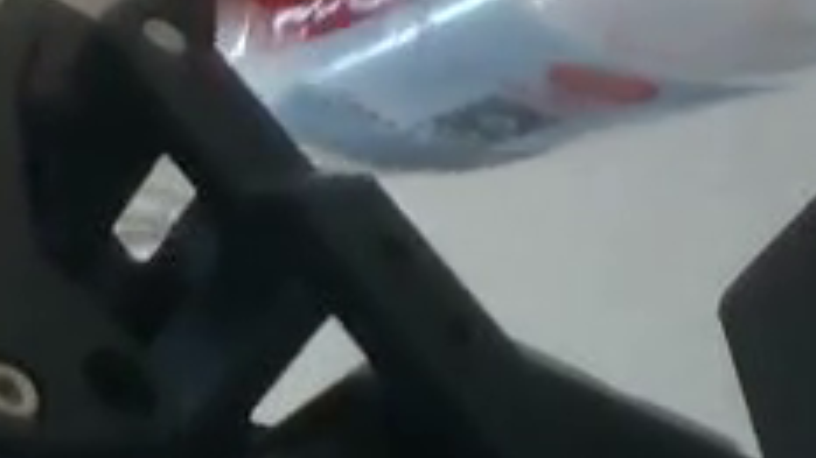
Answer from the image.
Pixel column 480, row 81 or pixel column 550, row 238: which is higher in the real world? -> Pixel column 480, row 81 is higher.
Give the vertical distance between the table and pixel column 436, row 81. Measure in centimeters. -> Its height is 7.3 centimeters.
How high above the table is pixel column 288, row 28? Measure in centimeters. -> It's 6.7 centimeters up.
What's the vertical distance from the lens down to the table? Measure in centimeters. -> It's 16.5 centimeters up.
